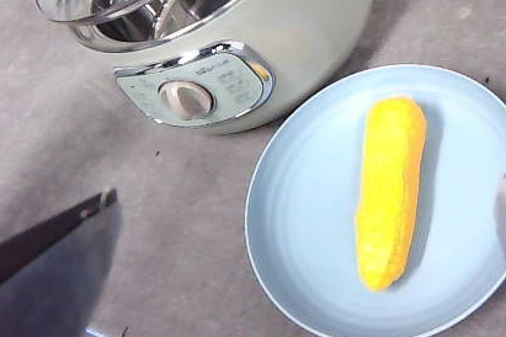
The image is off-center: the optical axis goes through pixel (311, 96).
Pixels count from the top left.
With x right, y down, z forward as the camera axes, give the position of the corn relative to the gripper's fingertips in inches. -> (2.0, 1.3, 8.5)
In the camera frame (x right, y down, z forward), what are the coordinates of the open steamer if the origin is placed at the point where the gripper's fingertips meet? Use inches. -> (-0.9, -3.0, 10.1)
